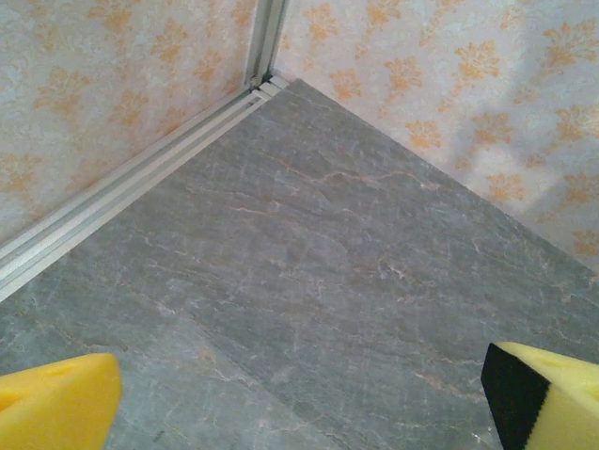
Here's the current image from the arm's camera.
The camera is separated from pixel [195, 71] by 502 mm.
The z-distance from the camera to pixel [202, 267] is 390 mm.
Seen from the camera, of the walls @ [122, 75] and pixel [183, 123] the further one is pixel [183, 123].
